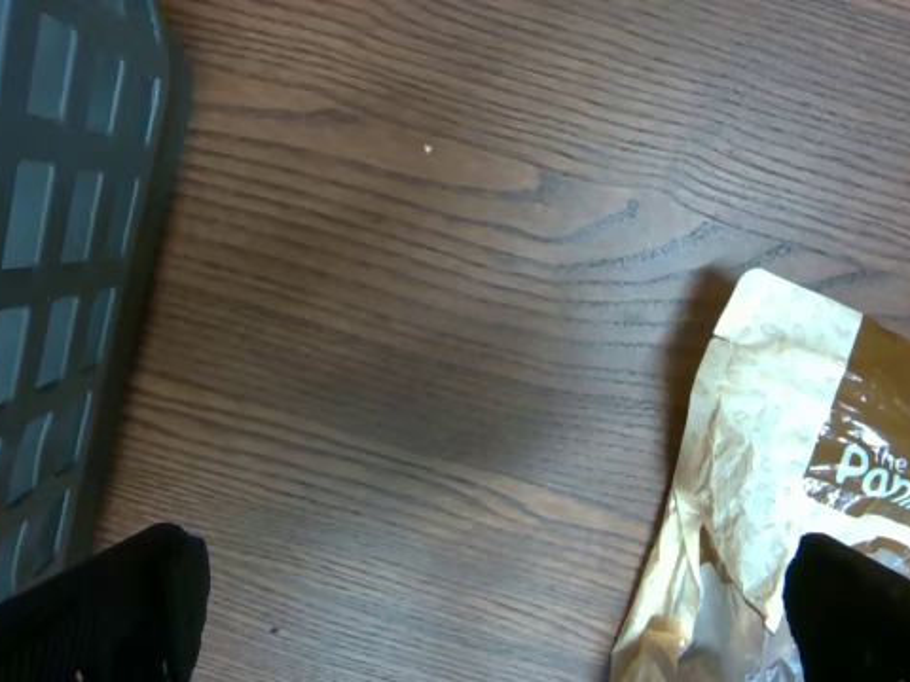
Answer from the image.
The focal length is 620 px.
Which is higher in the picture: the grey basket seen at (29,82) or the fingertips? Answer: The grey basket seen at (29,82).
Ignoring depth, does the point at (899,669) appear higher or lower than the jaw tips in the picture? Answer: Lower.
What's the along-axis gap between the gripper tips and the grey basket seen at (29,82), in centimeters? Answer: About 7.5 centimeters.
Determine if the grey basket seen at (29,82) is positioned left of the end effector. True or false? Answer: true
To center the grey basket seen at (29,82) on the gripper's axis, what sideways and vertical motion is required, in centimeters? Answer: Left 10.1 centimeters, then up 6.4 centimeters.
